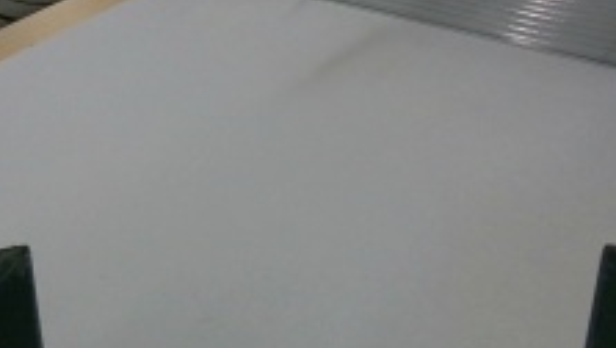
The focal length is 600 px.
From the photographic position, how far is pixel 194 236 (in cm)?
25.7

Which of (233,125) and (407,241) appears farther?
(233,125)

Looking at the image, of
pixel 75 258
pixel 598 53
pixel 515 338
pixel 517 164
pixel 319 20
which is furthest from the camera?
pixel 319 20

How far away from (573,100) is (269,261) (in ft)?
0.63

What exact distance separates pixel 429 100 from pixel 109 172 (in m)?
0.17

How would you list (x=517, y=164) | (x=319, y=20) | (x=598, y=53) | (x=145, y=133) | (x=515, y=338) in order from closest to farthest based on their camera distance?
(x=515, y=338), (x=517, y=164), (x=145, y=133), (x=598, y=53), (x=319, y=20)

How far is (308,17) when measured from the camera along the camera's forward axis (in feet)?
1.40

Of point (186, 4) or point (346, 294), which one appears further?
point (186, 4)

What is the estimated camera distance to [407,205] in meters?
0.27

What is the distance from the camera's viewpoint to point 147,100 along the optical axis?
0.35 m

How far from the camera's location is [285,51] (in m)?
0.39

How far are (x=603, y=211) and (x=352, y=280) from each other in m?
0.11

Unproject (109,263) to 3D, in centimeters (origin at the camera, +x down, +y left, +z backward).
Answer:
(3.8, 8.4, -24.6)

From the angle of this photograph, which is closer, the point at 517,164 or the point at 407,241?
the point at 407,241

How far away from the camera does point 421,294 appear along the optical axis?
0.23m

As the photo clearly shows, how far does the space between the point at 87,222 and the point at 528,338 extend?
191mm

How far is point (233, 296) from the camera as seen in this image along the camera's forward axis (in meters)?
0.23

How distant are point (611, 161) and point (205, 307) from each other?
7.84 inches

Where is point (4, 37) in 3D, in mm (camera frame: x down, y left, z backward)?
(-110, 245, -473)

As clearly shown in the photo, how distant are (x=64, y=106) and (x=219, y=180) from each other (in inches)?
4.98

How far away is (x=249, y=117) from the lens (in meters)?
0.33

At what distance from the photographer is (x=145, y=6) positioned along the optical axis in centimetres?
45.8

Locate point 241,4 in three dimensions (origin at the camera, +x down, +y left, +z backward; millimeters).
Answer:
(-125, 50, -452)
